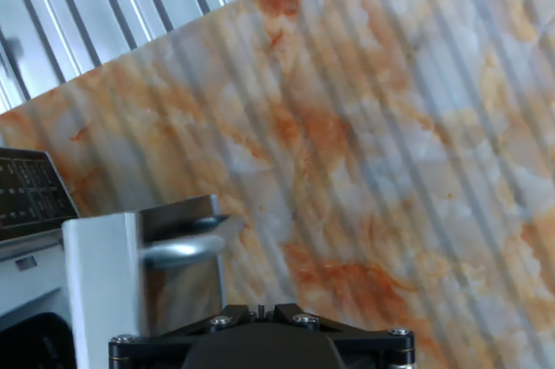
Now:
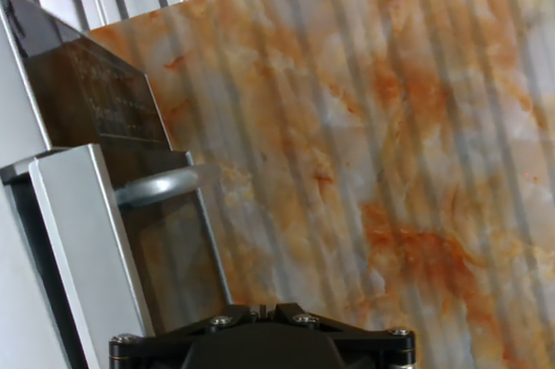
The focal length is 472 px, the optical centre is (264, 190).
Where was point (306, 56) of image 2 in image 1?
[204, 110]
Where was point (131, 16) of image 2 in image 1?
[32, 97]
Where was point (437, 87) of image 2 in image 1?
[334, 121]
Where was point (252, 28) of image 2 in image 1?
[149, 91]
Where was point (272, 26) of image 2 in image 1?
[167, 86]
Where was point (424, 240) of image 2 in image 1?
[349, 272]
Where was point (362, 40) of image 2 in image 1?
[255, 87]
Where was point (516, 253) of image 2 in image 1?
[444, 272]
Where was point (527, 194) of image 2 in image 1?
[443, 212]
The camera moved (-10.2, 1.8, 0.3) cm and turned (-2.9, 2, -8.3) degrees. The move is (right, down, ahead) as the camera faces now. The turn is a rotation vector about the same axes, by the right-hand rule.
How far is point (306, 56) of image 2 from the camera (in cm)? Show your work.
In image 1: (204, 110)
Lens distortion: small
Corrected for the turn = (204, 110) rotated by (2.9, -2, 8.3) degrees = (201, 76)
Parallax in x = 201 - 306 = -105 px
Pixels from centre = 201 - 264 = -63 px
Depth = (focal length * move right - pixels from centre * move ahead) / parallax = (472 * (-10.2) - (-63) * 0.3) / (-105) = (-4814.4 - (-18.9)) / (-105) = -4795.5 / (-105) = 45.7 cm
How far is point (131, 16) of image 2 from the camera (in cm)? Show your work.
In image 1: (32, 97)
Lens distortion: small
Corrected for the turn = (32, 97) rotated by (2.9, -2, 8.3) degrees = (26, 35)
Parallax in x = 26 - 131 = -105 px
Pixels from centre = 26 - 264 = -238 px
Depth = (focal length * move right - pixels from centre * move ahead) / parallax = (472 * (-10.2) - (-238) * 0.3) / (-105) = (-4814.4 - (-71.4)) / (-105) = -4743 / (-105) = 45.2 cm
